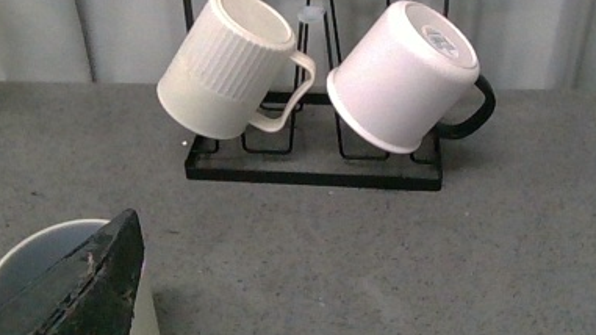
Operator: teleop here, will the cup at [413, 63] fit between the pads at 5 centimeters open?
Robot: No
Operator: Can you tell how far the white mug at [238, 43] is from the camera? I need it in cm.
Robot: Approximately 45.9 centimeters
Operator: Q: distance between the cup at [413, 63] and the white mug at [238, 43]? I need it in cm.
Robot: Approximately 12.9 centimeters
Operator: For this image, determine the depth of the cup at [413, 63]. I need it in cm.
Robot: Approximately 44.6 centimeters
